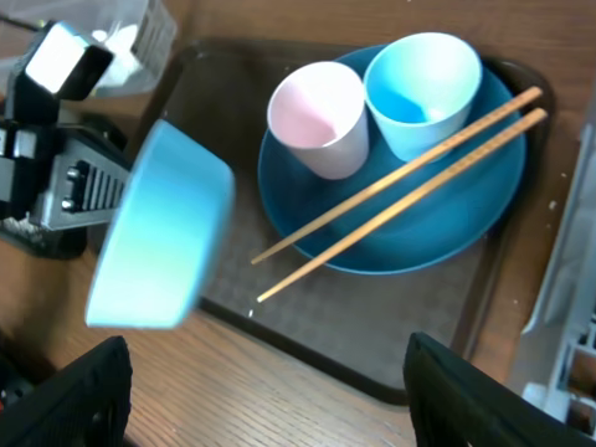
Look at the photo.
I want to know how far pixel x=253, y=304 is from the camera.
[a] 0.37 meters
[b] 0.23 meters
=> [a] 0.37 meters
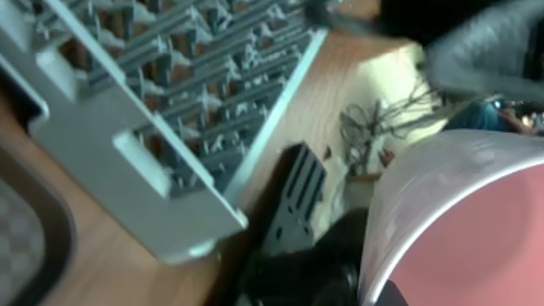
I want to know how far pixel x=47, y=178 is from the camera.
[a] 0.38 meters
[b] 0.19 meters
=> [a] 0.38 meters
